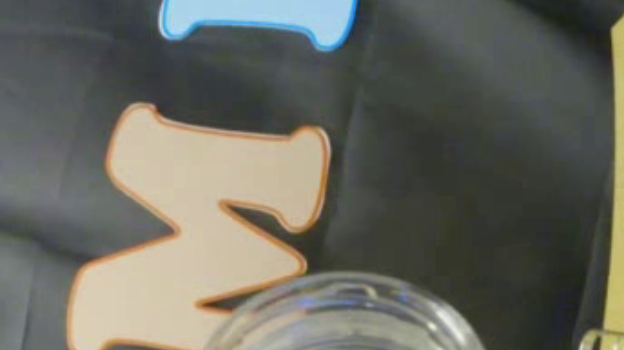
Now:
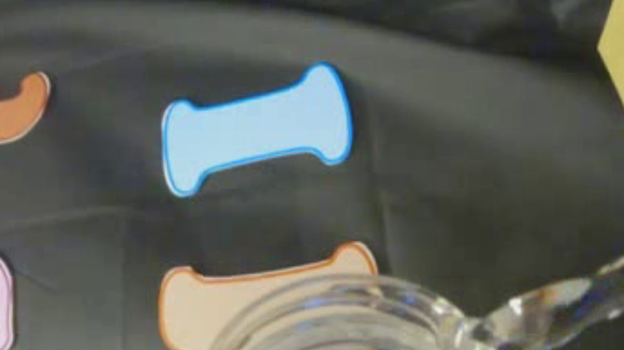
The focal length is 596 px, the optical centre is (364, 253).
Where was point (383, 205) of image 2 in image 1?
[356, 102]
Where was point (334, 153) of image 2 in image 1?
[327, 41]
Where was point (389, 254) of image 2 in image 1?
[345, 146]
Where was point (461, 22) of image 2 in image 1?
out of view
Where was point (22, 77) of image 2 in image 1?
out of view
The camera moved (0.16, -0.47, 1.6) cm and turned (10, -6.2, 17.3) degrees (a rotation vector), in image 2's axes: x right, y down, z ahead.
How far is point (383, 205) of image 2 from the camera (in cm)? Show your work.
In image 1: (356, 102)
Lens distortion: too large to triangulate
Depth by eye ≈ 76.3 cm
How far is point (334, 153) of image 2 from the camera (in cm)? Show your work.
In image 1: (327, 41)
Lens distortion: too large to triangulate
Depth by eye ≈ 80.5 cm
